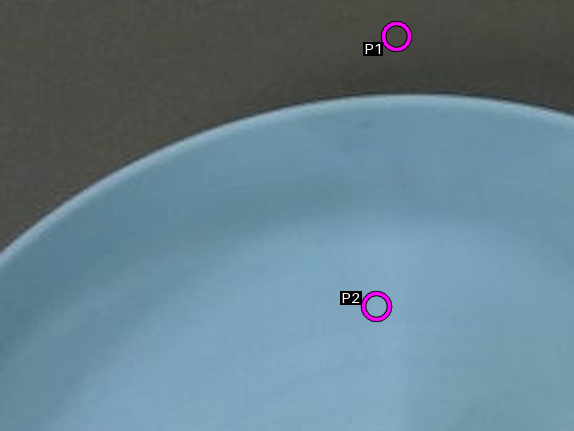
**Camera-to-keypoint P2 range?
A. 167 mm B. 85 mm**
A

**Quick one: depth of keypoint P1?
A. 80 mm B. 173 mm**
B

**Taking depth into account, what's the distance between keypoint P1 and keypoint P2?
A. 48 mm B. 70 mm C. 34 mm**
A

